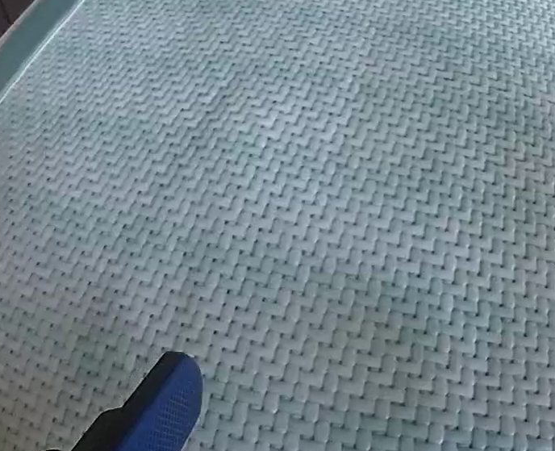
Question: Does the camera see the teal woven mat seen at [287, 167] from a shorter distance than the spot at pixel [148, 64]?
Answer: yes

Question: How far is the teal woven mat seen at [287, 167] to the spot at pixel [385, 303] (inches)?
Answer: about 2.5 inches

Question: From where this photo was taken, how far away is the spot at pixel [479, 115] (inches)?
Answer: about 7.5 inches

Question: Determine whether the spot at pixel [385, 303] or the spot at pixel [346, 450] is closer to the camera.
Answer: the spot at pixel [346, 450]

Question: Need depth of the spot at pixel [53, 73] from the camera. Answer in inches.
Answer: about 9.1 inches

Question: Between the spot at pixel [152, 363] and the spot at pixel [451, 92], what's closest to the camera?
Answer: the spot at pixel [152, 363]

